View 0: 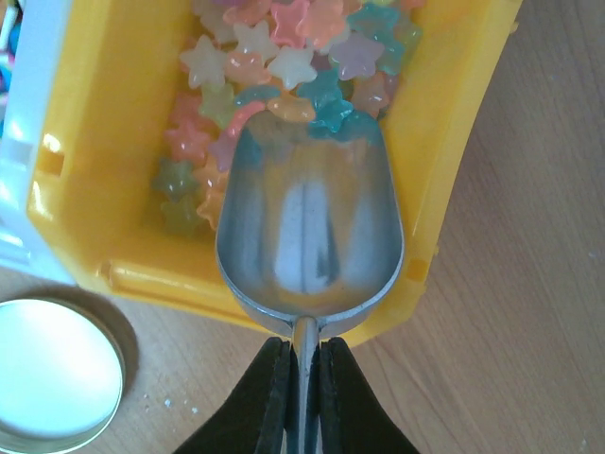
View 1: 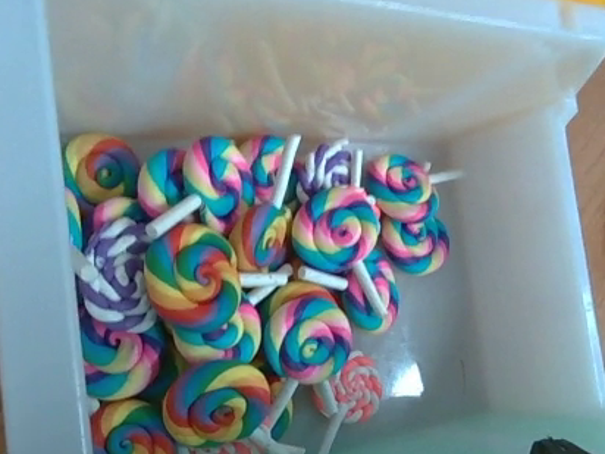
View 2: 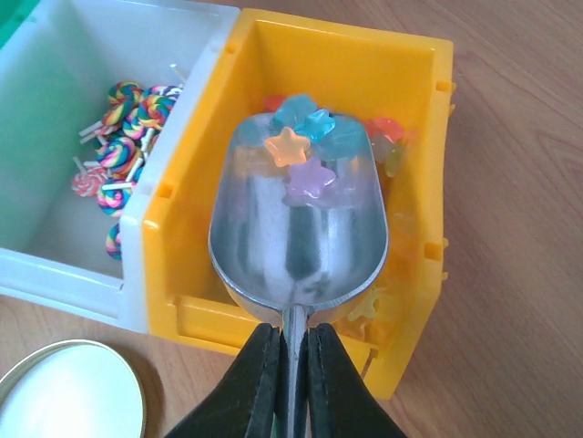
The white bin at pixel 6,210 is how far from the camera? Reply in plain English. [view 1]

It's about 7.3 centimetres away.

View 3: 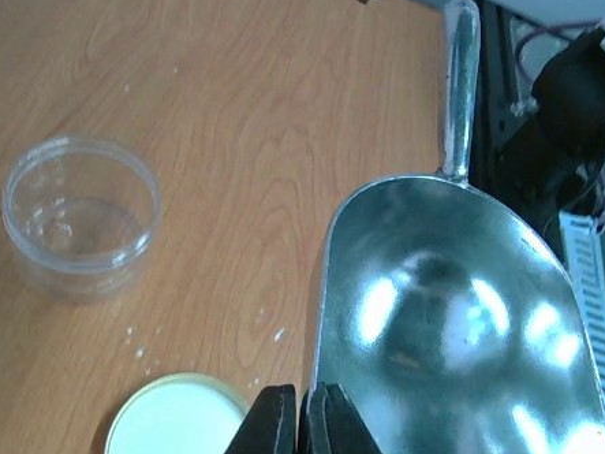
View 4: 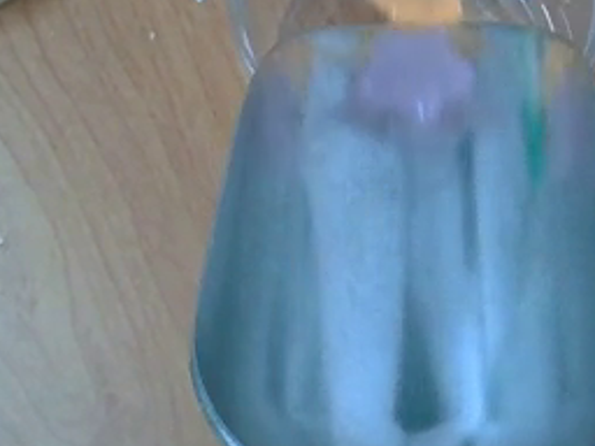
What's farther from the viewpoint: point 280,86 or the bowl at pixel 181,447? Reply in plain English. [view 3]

I'd go with point 280,86.

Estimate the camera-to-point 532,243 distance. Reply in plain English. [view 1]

Around 18.9 centimetres.

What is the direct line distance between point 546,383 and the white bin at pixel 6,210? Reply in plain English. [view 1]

I get 16.8 centimetres.

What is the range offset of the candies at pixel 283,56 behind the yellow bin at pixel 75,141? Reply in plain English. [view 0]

5.8 centimetres, approximately.

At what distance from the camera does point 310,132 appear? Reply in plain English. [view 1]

I'd say 17.7 centimetres.

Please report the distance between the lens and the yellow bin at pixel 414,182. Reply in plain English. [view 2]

Close to 16.5 centimetres.

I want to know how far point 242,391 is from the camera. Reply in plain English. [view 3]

About 32.5 centimetres.

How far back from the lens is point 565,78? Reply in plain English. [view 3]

41.7 centimetres.

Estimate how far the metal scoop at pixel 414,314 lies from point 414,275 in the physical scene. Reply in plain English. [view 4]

Around 0.5 centimetres, point to point.

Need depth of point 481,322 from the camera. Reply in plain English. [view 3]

Depth: 14.3 centimetres.

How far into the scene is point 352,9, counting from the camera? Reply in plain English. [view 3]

59.5 centimetres, roughly.

